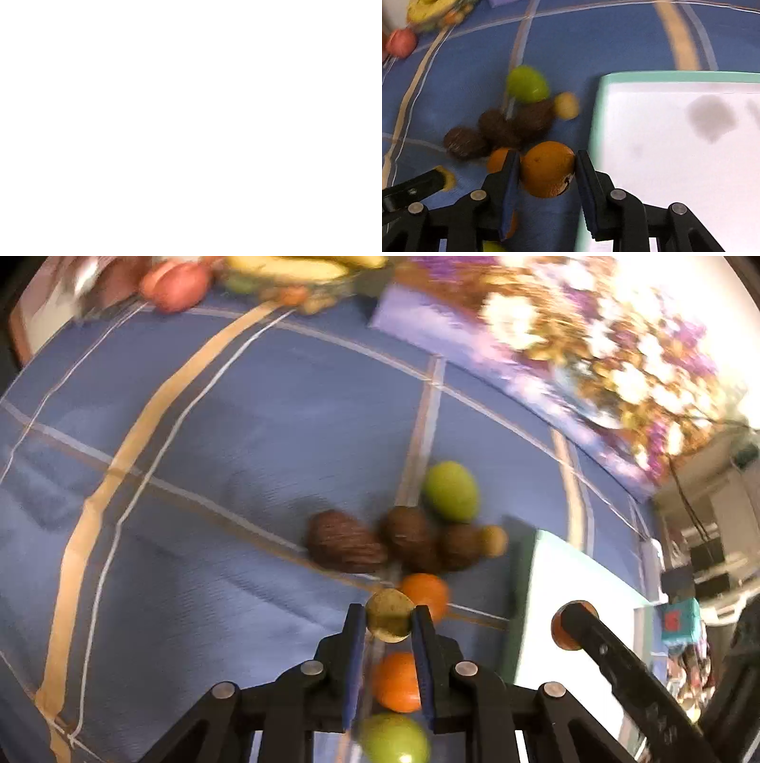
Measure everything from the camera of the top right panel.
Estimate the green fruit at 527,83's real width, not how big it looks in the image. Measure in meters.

about 0.044 meters

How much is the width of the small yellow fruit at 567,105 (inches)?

about 0.9 inches

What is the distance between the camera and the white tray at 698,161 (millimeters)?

about 139 millimeters

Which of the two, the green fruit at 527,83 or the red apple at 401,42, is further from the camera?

the red apple

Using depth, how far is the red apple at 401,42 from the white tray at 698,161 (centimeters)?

about 57.6 centimeters

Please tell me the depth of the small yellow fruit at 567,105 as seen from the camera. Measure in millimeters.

about 192 millimeters

